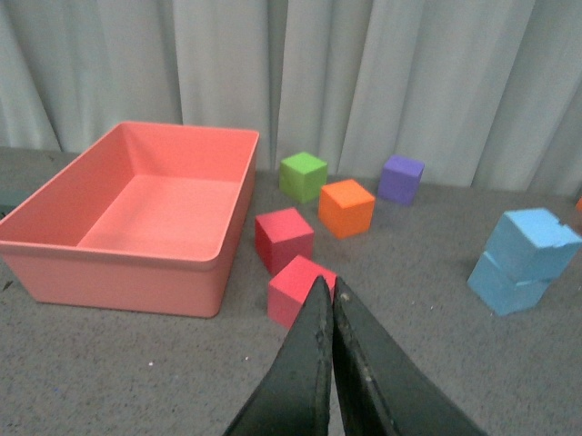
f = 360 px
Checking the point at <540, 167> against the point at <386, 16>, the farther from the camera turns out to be the point at <540, 167>.
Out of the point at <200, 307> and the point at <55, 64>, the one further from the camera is the point at <55, 64>.
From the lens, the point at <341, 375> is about 83 millimeters away.
